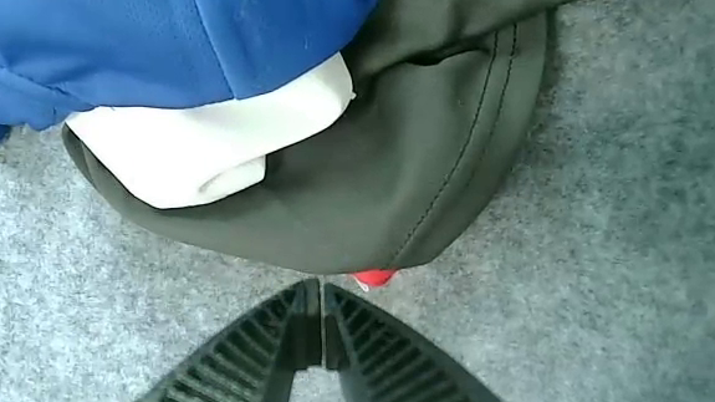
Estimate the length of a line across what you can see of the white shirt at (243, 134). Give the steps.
Actual span ≈ 8.4 cm
Edge pixels: (105, 166), (342, 112)
Span in the image = √((342 - 105)² + (166 - 112)²) = 243 px
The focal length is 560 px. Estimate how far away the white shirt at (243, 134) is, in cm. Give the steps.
Depth = focal length × actual span / span in the image = 560 × 8.4 / 243 = 19.4 cm
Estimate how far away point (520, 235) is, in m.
0.207
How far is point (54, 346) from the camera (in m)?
0.277
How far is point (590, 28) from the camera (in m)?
0.197
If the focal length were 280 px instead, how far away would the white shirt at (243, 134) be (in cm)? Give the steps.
Depth = focal length × actual span / span in the image = 280 × 8.4 / 243 = 9.7 cm
